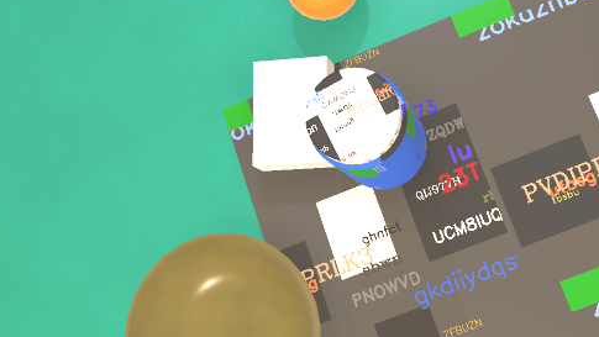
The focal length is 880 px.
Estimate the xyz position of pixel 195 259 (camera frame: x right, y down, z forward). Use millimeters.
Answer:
(-87, 77, 761)

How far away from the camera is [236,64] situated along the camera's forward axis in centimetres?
80.7

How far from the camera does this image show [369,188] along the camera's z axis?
2.479ft

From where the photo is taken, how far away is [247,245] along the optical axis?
742 millimetres

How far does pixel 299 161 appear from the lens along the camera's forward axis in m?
0.74

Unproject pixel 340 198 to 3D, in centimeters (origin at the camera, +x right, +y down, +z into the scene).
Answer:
(3.5, 2.5, 76.1)

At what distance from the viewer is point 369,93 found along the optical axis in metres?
0.63

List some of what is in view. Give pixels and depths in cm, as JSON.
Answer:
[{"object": "bowl", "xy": [222, 336], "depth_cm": 76.6}, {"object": "jar", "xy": [366, 128], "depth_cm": 62.6}, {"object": "box", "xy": [285, 112], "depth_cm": 75.5}]

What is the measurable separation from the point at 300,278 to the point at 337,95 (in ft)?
0.54

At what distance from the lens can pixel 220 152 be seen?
0.80 meters

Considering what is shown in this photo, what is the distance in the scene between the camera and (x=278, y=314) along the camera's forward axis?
756mm

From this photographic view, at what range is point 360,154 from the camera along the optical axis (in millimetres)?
625
